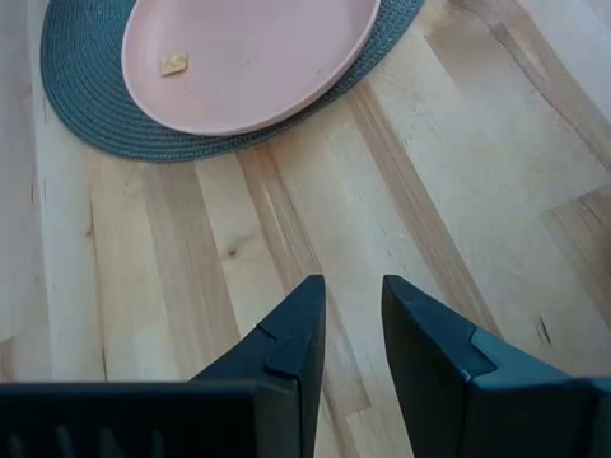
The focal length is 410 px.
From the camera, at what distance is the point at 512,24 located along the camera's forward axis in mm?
240

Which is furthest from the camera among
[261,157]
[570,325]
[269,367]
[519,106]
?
[261,157]

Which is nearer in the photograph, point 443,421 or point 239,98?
point 443,421

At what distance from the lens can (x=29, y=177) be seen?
0.340 m

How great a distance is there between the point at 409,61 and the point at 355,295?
14.9 centimetres

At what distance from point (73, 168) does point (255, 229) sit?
0.170 metres

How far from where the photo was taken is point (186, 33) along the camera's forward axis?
0.317 metres

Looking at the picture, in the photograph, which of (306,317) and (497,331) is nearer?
(306,317)

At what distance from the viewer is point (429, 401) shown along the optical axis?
76mm

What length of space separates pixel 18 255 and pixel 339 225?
25.1 cm

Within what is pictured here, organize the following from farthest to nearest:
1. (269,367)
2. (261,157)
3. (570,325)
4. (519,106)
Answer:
(261,157) → (519,106) → (570,325) → (269,367)

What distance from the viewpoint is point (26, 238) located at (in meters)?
0.323

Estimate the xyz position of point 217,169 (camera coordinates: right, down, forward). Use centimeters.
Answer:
(-5.9, -4.0, 28.2)

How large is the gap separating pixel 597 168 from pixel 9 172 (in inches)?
16.56

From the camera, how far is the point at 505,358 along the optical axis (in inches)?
2.53

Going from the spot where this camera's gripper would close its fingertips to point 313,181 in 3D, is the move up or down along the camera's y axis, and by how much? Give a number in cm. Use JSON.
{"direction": "up", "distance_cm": 4.8}

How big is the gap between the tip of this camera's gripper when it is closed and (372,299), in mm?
120

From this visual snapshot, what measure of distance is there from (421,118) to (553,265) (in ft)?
0.358

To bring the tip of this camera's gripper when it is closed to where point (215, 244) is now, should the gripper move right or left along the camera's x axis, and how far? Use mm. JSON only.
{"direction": "left", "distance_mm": 72}

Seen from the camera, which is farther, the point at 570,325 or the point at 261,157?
the point at 261,157

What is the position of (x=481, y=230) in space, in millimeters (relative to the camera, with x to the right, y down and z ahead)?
(94, 1, 216)

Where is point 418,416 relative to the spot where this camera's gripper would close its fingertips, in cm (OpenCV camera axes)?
(0.7, 2.0, -2.6)

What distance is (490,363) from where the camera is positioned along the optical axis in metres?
0.063

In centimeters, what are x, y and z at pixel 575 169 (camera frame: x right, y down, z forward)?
(14.1, -3.1, 20.8)

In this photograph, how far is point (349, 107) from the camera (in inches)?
10.31

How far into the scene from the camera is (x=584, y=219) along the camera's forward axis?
20.0 cm

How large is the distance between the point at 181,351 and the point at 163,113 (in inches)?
6.17
